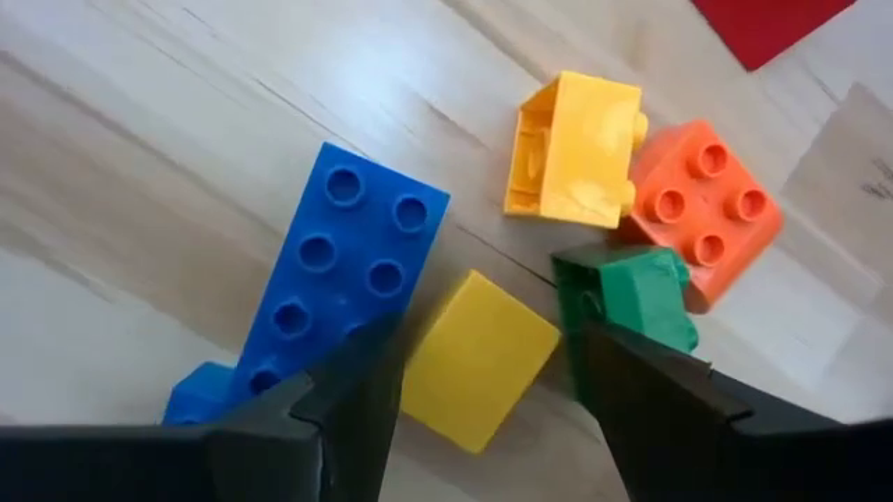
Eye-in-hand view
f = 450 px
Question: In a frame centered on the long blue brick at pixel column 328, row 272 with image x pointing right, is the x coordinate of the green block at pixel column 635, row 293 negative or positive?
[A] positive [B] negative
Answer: [A] positive

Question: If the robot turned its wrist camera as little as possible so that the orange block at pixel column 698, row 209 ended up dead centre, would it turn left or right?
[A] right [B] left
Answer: [A] right

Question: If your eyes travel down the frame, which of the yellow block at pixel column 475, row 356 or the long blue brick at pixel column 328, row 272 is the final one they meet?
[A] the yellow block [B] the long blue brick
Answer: [A] the yellow block

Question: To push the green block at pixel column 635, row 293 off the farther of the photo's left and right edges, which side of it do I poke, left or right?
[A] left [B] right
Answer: [B] right

